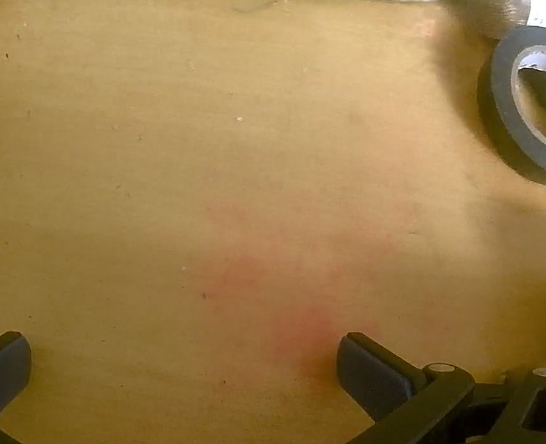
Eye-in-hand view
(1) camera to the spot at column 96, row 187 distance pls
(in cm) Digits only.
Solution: 16.1
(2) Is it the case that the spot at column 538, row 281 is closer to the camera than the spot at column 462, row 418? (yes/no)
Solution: No
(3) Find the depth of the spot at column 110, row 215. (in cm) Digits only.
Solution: 15.9
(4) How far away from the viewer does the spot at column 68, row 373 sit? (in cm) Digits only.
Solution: 14.0
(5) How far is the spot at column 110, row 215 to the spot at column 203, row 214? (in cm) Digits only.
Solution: 3.3
